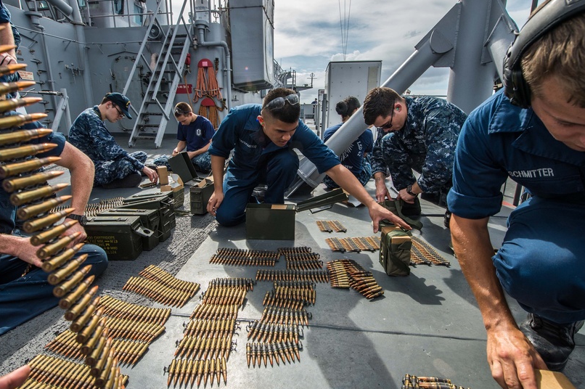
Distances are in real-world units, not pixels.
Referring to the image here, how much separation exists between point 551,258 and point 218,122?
11.2 meters

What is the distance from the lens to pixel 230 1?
1069 cm

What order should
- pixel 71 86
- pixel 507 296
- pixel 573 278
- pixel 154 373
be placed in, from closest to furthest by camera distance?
1. pixel 573 278
2. pixel 154 373
3. pixel 507 296
4. pixel 71 86

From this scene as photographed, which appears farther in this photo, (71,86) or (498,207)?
(71,86)

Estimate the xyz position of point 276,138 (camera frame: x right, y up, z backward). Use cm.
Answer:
(-17, 56, -337)

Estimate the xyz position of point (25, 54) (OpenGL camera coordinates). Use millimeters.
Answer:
(-7139, 3756, -8473)

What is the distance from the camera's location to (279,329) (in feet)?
6.84

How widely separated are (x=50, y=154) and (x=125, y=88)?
7.59m

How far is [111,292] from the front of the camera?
2503mm

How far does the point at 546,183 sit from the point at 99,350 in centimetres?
202

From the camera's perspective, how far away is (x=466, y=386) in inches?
67.1

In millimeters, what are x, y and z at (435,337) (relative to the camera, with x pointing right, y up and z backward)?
(846, -852, -2053)

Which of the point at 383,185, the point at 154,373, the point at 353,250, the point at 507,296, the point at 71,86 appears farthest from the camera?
the point at 71,86

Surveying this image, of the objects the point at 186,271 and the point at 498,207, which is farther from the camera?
the point at 186,271

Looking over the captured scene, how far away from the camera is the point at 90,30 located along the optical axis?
10673 mm

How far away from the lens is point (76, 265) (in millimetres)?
1030

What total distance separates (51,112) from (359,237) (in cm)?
1043

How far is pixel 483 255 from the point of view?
1.71 metres

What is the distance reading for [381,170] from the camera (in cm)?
459

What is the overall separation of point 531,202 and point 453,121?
2.22 m

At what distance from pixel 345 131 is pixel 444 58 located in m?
1.63

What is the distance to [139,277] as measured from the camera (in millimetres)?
2695

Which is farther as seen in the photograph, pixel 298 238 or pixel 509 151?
pixel 298 238
